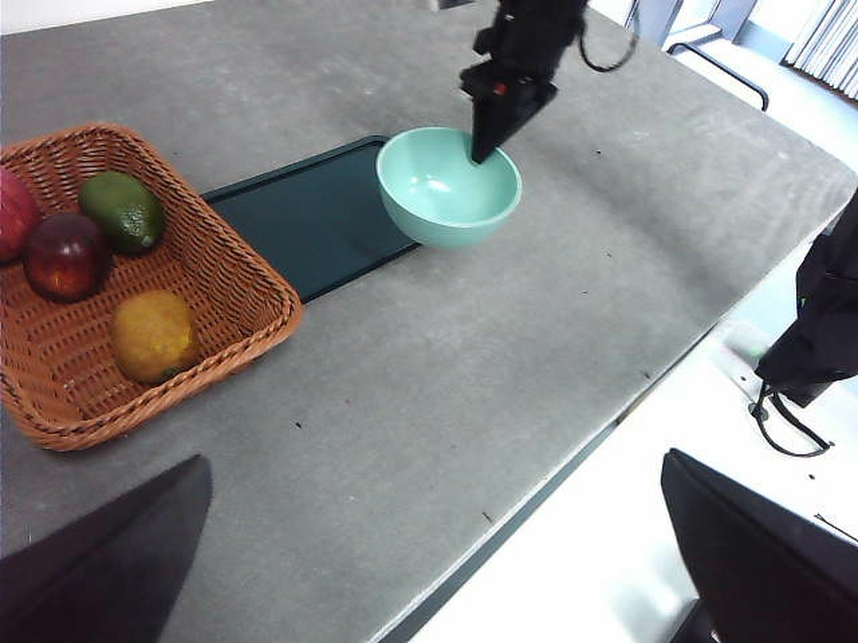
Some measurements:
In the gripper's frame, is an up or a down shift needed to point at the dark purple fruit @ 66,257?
Down
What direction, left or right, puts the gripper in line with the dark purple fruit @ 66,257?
Left
